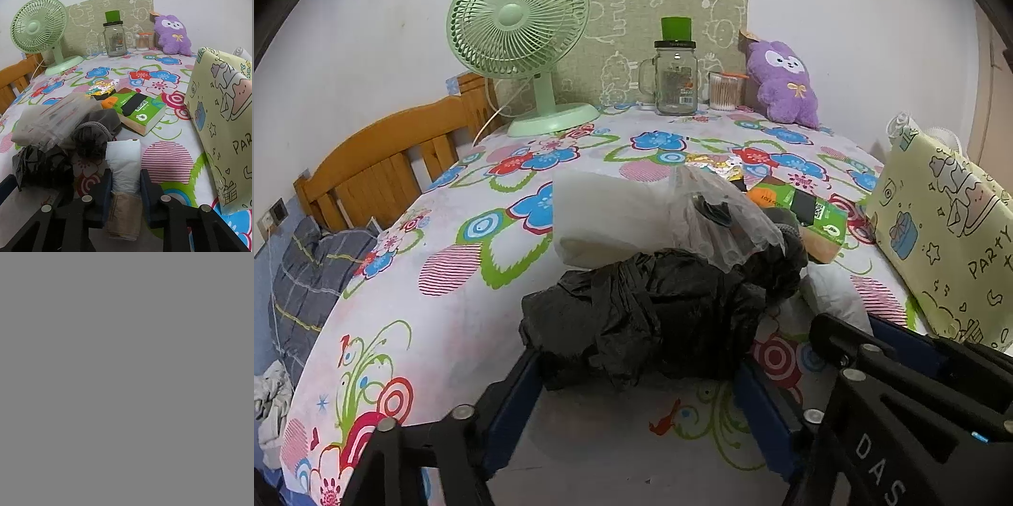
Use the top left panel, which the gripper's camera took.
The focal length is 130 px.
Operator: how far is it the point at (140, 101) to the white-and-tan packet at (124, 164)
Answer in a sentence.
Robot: Taking depth into account, the point at (140, 101) and the white-and-tan packet at (124, 164) are 0.092 meters apart.
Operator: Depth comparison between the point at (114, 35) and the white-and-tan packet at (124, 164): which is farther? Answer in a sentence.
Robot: Of the point at (114, 35) and the white-and-tan packet at (124, 164), the more remote from the camera is the point at (114, 35).
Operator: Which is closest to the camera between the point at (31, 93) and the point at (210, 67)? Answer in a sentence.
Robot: Of the point at (31, 93) and the point at (210, 67), nearest the camera position is the point at (210, 67).
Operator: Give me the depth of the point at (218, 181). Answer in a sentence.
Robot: From where the picture was taken, the point at (218, 181) is about 0.091 meters away.
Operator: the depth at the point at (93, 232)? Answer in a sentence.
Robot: Along the camera's viewing axis, the point at (93, 232) is 0.088 meters out.
